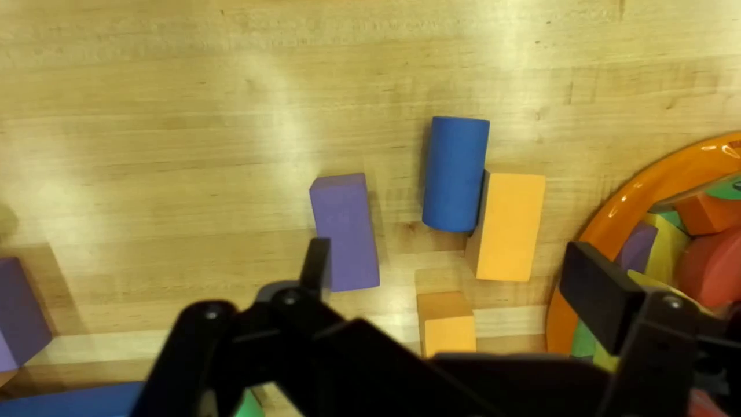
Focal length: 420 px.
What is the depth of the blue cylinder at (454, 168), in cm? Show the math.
Real span ≈ 7.5 cm
Opposite edges: (447, 230), (461, 117)
Apparent span = √((461 - 447)² + (230 - 117)²) = 114 px
Distance from the camera = focal length × real span / apparent span = 420 × 7.5 / 114 = 27.6 cm
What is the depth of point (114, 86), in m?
0.297
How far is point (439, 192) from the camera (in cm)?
28.4
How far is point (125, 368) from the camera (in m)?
0.359
